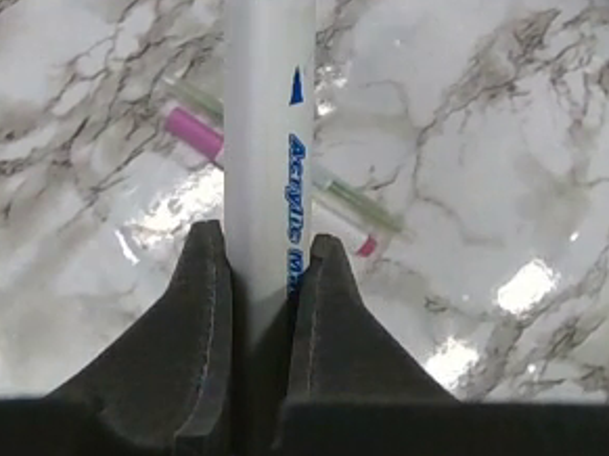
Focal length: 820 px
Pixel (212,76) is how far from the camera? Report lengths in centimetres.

around 42.3 cm

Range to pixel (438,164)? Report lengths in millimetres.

around 448 mm

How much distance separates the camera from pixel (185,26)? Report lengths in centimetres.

around 42.4 cm

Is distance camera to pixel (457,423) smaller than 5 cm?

yes

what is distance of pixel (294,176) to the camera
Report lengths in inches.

around 4.4 in

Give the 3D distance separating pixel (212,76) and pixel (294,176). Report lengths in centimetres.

around 32.3 cm

